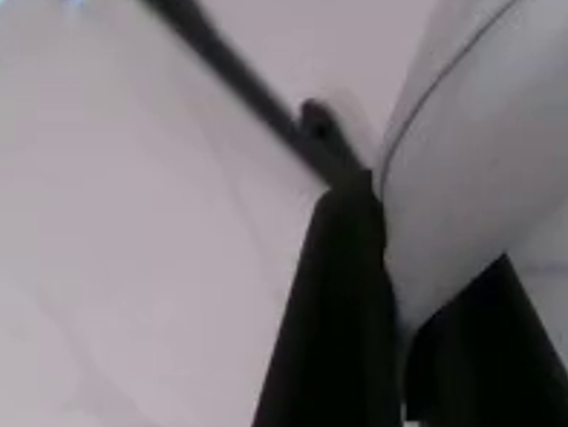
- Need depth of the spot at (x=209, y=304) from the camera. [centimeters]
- 112.4 cm
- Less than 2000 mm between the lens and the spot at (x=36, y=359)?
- Yes
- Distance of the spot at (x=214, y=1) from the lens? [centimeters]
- 128.1 cm
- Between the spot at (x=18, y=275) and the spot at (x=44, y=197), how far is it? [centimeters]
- 11.0 cm
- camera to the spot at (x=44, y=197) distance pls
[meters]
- 1.268 m
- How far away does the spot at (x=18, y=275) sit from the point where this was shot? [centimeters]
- 124.1 cm
